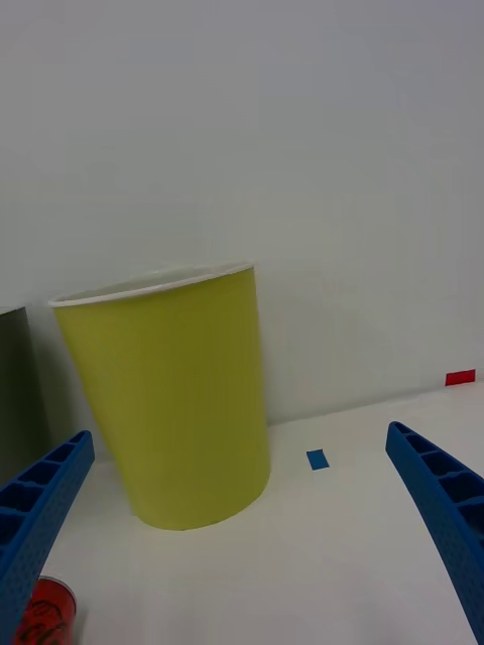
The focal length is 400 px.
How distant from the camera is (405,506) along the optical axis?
0.350 meters

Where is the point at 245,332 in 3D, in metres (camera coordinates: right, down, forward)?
(0.004, 0.008, 0.364)

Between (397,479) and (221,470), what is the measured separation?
175 millimetres

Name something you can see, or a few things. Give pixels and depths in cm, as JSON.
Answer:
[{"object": "light green bin", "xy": [171, 402], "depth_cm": 33.8}, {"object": "red can", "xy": [45, 612], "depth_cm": 25.2}]

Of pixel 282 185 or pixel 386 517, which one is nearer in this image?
pixel 386 517

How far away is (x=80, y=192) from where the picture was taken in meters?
0.448

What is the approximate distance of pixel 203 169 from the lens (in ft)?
1.500

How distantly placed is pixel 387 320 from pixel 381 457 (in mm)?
186

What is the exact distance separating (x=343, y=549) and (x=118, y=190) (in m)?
0.425

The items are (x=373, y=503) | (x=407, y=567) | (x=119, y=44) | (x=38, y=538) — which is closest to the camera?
(x=38, y=538)

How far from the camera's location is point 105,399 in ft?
1.138

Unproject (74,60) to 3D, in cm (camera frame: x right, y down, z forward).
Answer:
(-17.8, -28.2, 41.9)

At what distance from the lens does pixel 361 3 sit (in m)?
0.435

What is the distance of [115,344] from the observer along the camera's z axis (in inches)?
12.55

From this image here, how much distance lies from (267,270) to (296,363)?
0.131 m

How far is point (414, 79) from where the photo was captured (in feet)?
1.506

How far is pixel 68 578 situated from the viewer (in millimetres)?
337

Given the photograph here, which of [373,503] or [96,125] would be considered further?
[96,125]
